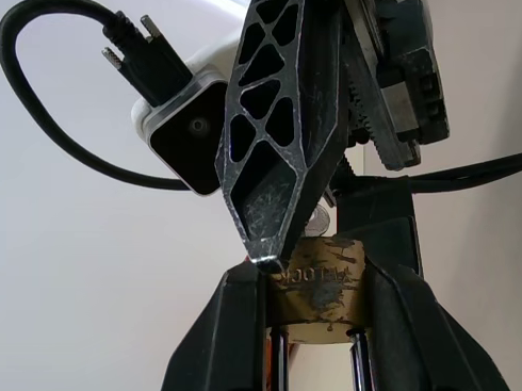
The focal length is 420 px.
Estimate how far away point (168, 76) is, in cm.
15.5
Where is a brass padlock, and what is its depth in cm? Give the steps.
Location: (317, 300)
Opposite edges: (318, 238), (318, 343)
Span in the image = 343 - 238 = 105 px
Actual span: about 2.4 cm
Depth = focal length * actual span / span in the image = 420 * 2.4 / 105 = 9.6 cm
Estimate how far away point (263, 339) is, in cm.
6.9
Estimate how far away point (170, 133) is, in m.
0.163
